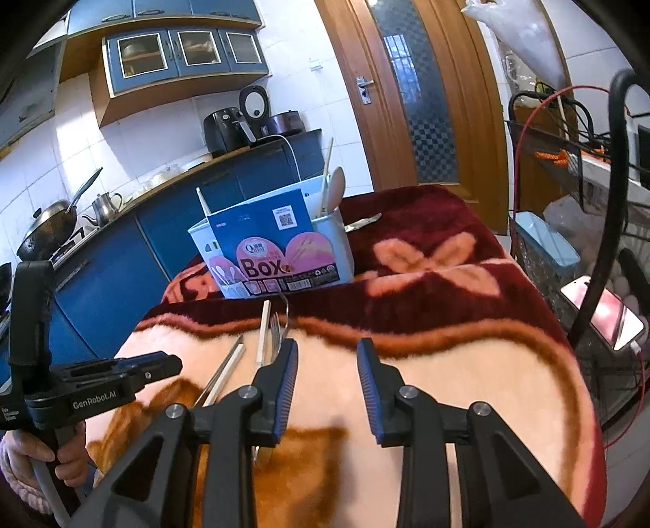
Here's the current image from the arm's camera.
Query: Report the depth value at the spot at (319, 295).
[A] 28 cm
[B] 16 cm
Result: A
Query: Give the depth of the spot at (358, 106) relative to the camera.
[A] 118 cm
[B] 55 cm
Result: A
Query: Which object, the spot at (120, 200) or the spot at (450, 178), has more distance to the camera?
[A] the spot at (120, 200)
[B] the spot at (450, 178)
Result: B
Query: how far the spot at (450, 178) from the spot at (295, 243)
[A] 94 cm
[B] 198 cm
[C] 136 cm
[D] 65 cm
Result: C
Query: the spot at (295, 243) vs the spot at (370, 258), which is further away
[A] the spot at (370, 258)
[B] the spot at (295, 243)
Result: A
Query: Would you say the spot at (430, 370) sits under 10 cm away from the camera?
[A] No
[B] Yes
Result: A
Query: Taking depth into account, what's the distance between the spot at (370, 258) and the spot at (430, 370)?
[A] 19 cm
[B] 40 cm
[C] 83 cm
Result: A
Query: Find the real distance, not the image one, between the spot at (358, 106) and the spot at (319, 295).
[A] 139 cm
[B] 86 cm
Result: A
